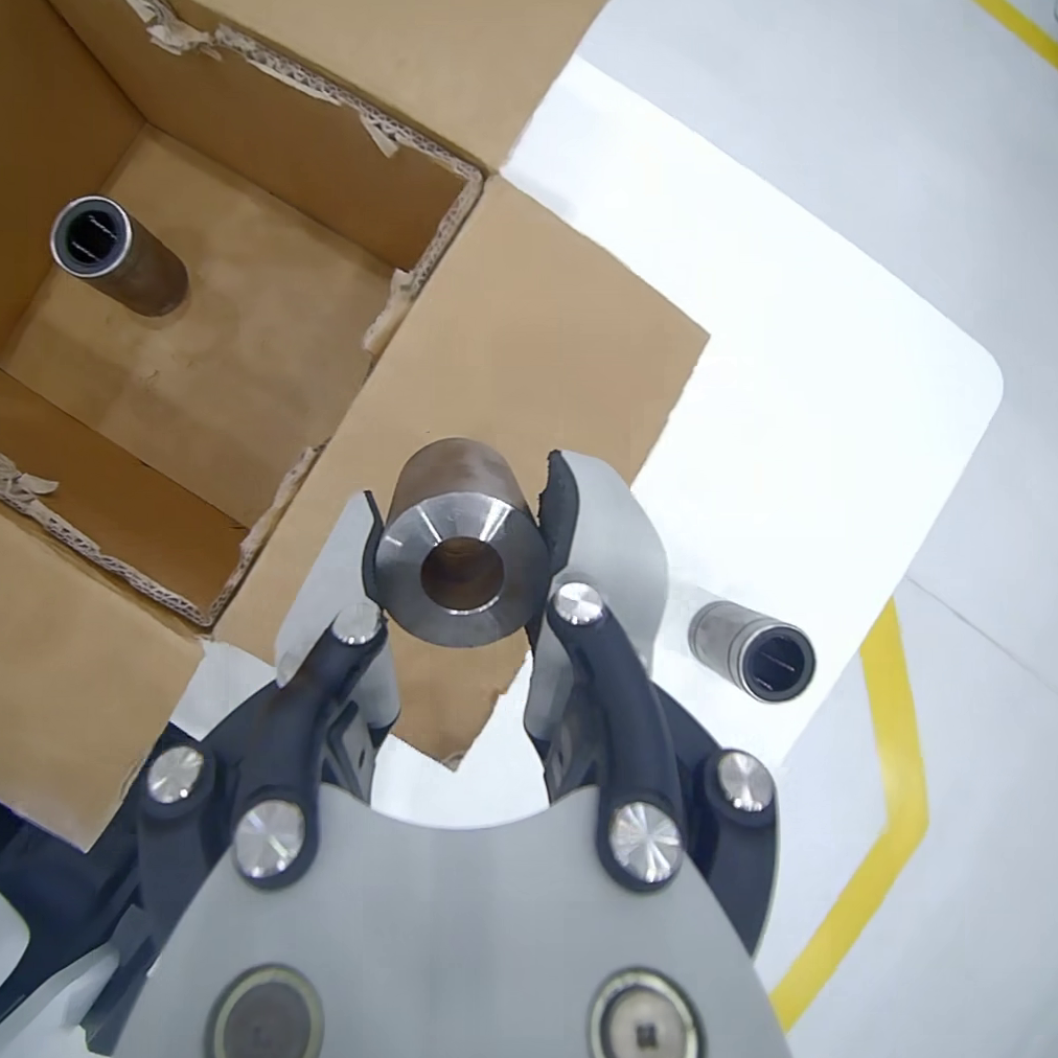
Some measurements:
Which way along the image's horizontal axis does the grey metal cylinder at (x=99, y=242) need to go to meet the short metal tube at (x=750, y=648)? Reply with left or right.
right
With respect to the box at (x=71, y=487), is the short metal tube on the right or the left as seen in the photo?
right
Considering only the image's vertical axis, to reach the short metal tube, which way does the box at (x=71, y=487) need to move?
down
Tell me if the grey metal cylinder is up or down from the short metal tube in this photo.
up
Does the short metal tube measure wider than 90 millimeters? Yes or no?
no
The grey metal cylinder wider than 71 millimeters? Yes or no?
no
